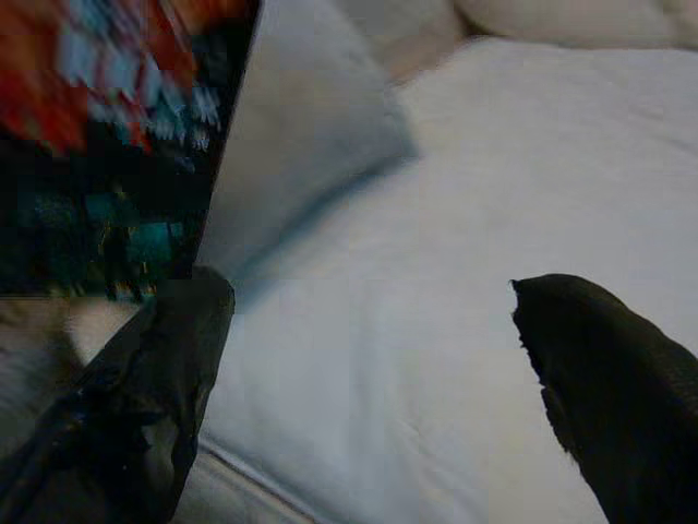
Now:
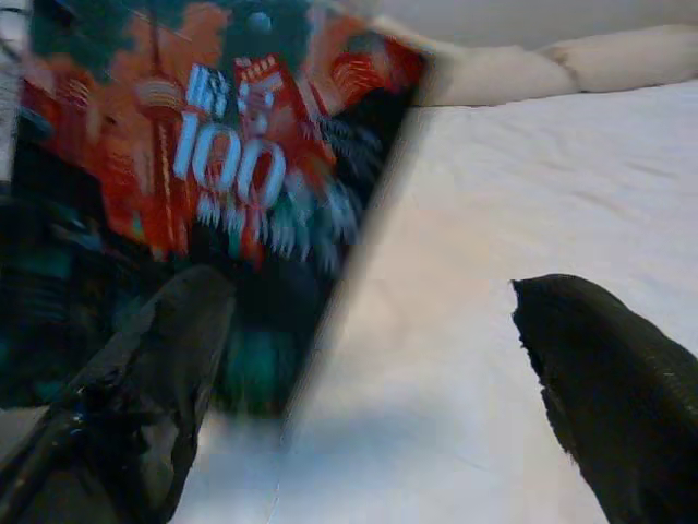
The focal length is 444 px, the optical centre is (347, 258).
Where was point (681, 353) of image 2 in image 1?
on the gripper
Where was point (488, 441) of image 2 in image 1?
hidden
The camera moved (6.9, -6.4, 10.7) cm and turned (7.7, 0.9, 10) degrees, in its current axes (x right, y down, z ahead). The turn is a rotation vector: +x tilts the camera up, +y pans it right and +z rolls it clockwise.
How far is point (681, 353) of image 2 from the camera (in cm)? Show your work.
In image 1: it moves with the camera, so can't triangulate
Depth ≈ 6.6 cm
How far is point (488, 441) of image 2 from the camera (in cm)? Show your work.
In image 1: hidden, so can't triangulate
Depth ≈ 29.0 cm
